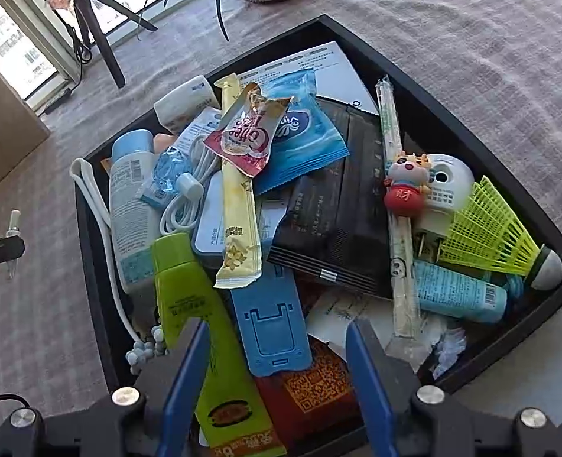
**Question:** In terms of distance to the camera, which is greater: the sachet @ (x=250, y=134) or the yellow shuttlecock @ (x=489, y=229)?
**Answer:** sachet

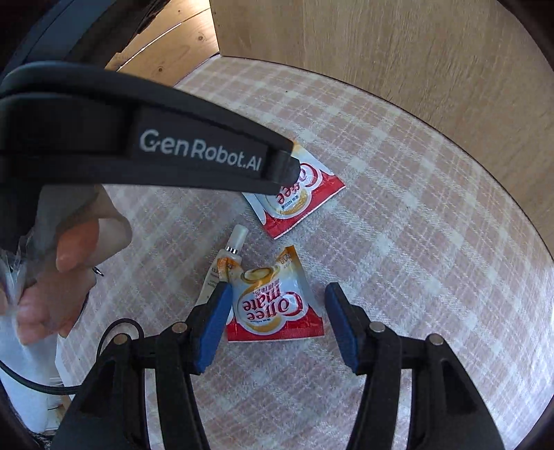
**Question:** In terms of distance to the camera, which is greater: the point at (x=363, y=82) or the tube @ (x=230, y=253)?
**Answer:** point at (x=363, y=82)

